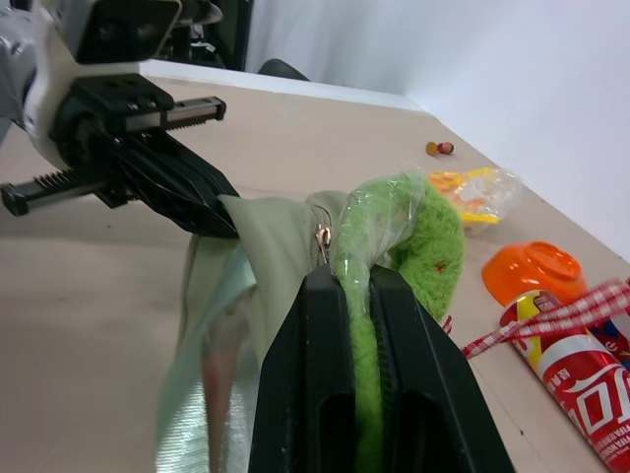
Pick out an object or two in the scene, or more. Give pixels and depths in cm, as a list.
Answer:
- green plush keychain (431, 234): 10.3 cm

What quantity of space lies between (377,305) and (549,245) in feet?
1.403

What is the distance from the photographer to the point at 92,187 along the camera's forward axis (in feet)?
0.579

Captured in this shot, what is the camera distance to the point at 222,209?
0.161 m

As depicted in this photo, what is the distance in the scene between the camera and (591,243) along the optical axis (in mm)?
563

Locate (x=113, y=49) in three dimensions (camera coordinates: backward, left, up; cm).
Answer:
(-16.9, 8.6, 8.2)

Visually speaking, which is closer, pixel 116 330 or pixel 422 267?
pixel 422 267

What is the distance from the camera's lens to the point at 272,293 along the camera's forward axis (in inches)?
4.33

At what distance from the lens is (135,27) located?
16.5 centimetres

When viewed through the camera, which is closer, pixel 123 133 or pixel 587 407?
pixel 123 133

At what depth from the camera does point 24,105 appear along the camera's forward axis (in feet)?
0.621

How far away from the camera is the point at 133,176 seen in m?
0.173

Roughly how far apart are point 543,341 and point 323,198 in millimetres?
278

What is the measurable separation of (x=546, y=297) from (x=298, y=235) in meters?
0.301

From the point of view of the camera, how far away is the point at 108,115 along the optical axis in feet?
0.545

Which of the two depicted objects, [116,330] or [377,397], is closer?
[377,397]

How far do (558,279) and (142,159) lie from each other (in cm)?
39.0

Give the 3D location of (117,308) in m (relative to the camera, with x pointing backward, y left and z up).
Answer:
(-0.275, 0.136, -0.051)
